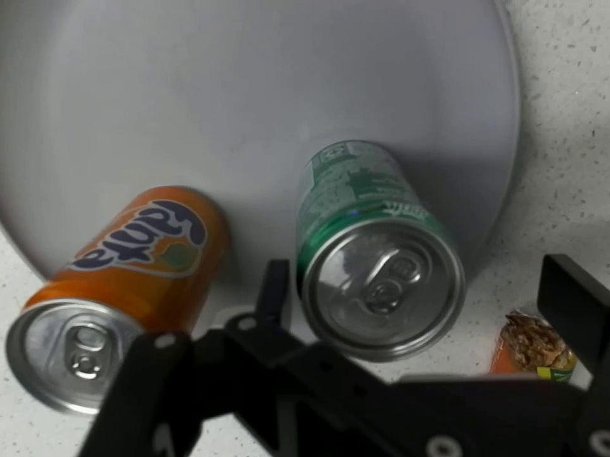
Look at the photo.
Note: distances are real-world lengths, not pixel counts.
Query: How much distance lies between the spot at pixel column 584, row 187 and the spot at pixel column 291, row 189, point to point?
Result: 156 millimetres
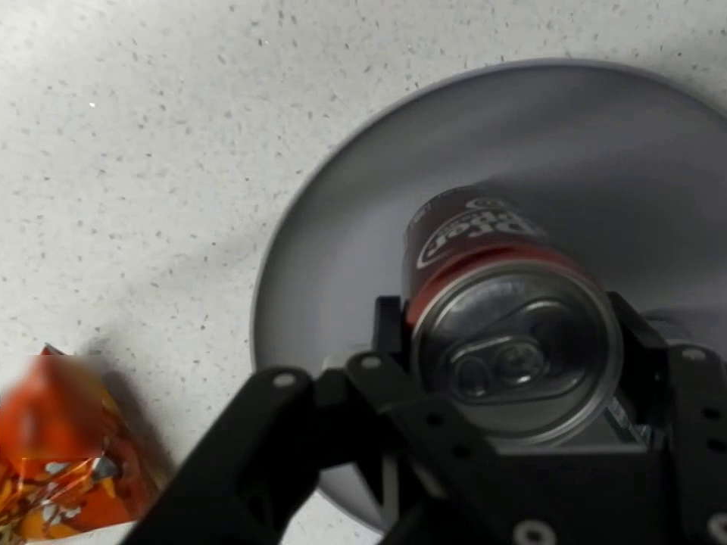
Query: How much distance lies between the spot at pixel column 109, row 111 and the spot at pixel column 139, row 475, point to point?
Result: 175 millimetres
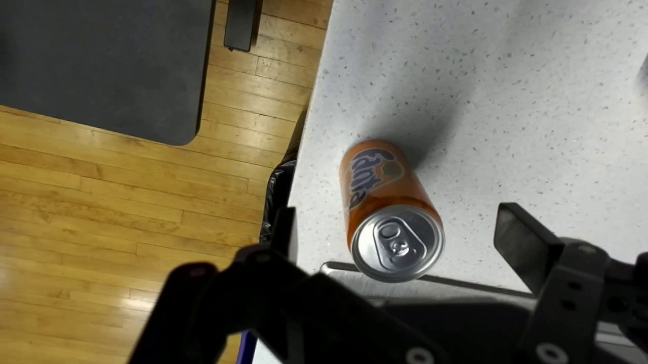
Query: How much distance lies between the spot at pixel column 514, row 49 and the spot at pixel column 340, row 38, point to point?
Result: 122 millimetres
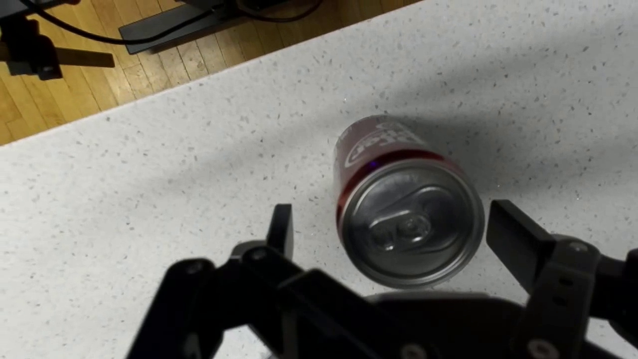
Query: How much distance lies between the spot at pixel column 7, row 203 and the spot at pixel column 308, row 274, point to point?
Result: 254 millimetres
